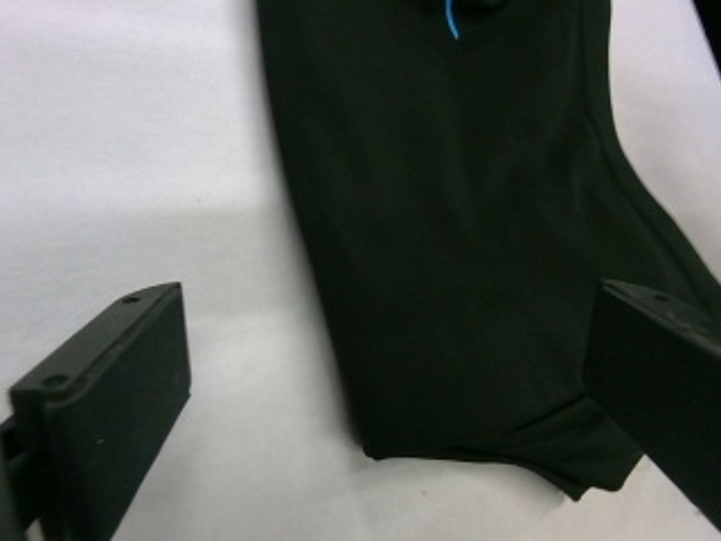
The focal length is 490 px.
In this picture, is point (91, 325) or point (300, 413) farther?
point (300, 413)

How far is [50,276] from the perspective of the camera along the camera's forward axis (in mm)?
103

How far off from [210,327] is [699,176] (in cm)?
37.2

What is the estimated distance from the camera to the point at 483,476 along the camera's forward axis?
0.159 metres

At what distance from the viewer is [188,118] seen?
13.1 cm

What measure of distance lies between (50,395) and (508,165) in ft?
0.530

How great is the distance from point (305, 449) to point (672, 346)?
88 millimetres

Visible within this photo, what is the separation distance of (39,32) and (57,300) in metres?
0.066

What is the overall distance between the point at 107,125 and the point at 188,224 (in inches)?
1.20

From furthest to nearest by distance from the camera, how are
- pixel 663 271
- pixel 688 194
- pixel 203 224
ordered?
pixel 688 194
pixel 663 271
pixel 203 224

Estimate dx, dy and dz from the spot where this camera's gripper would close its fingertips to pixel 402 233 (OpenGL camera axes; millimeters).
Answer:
(5, 18, -29)

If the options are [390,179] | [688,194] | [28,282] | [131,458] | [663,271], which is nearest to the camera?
[131,458]

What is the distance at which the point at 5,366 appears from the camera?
0.094 metres

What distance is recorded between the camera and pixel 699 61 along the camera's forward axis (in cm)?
42.9

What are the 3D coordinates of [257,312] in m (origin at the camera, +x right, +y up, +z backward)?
(-0.027, -0.011, -0.129)

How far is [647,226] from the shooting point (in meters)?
0.211

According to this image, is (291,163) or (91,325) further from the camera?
(291,163)

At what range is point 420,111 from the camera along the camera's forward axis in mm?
163

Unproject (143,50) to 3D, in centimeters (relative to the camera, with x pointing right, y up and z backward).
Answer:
(-5.8, 5.9, -12.9)

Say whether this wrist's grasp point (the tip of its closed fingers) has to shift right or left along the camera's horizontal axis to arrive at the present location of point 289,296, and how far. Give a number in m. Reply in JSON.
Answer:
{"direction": "left", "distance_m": 0.027}

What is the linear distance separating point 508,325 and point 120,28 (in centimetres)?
13.8

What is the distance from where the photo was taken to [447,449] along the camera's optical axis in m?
0.141

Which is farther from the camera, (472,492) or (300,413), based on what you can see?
(472,492)

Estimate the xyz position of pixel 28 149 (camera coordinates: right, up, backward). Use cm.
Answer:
(-7.4, 2.7, -10.7)

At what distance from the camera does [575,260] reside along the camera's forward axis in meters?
0.182

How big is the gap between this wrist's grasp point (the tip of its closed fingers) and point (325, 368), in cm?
3.4

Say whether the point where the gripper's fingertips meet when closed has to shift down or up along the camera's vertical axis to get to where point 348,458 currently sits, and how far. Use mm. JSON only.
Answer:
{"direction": "down", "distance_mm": 44}
